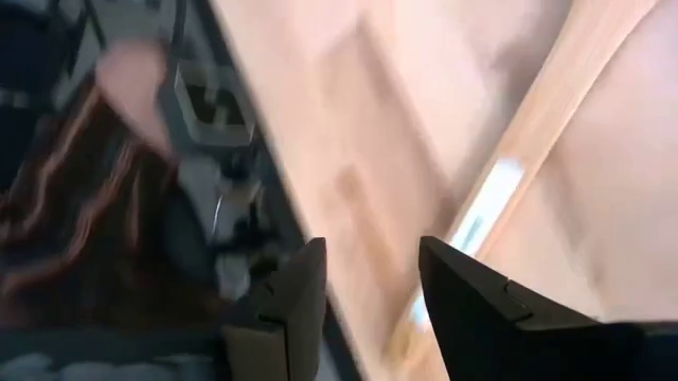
What's the depth of the wooden handle at (601, 21) in this frame, in cm?
Answer:
13.2 cm
In the left-right direction, how far is the wooden handle at (601, 21) from the fingers, in cm?
Answer:
8.7 cm to the right
how much up/down does the arm need to go, in the gripper's frame, to face the wooden handle at (601, 21) straight on
Use cm.
Answer:
7.0 cm up
